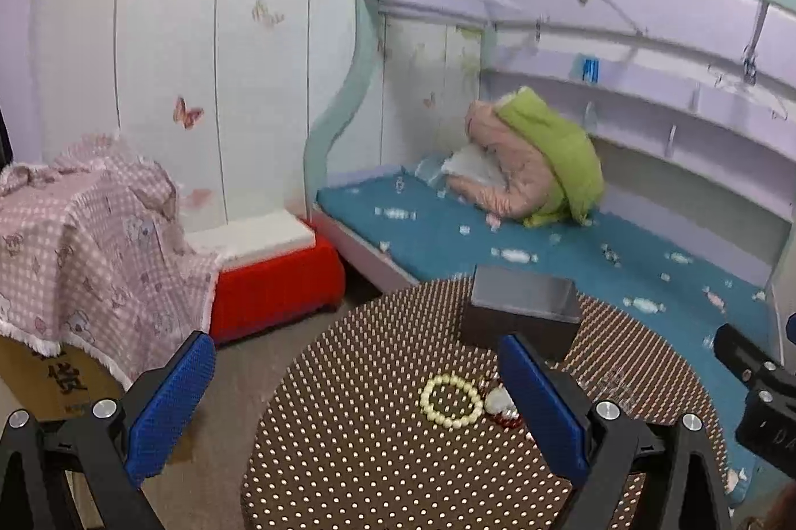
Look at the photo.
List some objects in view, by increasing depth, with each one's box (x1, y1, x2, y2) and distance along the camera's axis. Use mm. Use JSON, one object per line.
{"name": "pale yellow bead bracelet", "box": [420, 375, 483, 429], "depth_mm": 352}
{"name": "dark gray box", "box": [460, 265, 582, 361], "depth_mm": 363}
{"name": "green blanket", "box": [496, 88, 604, 226], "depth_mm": 1245}
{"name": "red storage ottoman", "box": [209, 234, 345, 344], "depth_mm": 1277}
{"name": "blue box", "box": [582, 58, 599, 84], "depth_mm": 1288}

